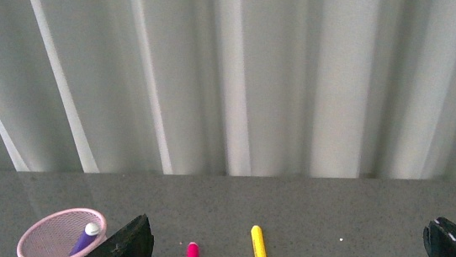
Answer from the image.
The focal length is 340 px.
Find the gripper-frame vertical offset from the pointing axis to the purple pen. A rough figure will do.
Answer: Down: 19 centimetres.
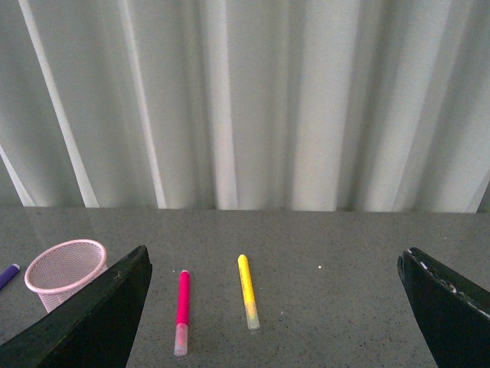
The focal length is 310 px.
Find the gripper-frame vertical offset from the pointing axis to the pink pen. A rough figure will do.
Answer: Down: 29 centimetres.
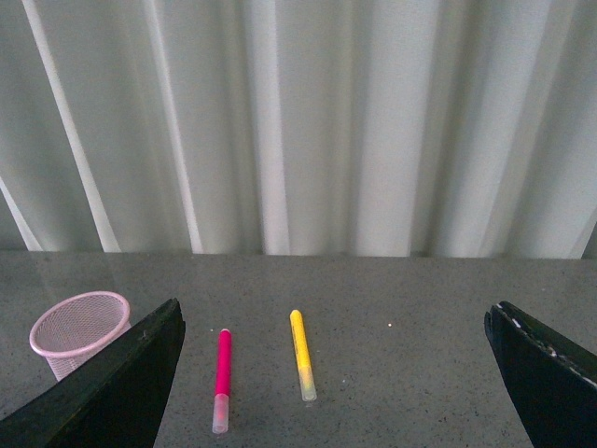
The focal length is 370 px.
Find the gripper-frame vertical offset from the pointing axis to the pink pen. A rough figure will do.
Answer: Down: 28 centimetres.
